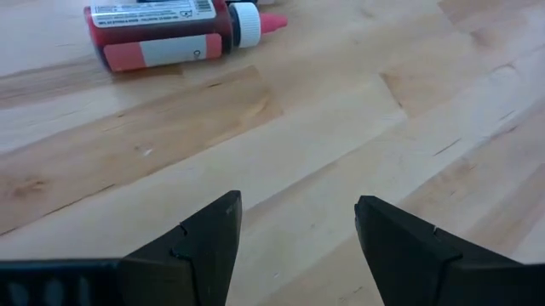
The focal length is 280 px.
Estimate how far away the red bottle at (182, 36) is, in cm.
15.7
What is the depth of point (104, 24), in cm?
14.1
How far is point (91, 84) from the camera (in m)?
0.16
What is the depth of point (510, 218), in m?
0.21
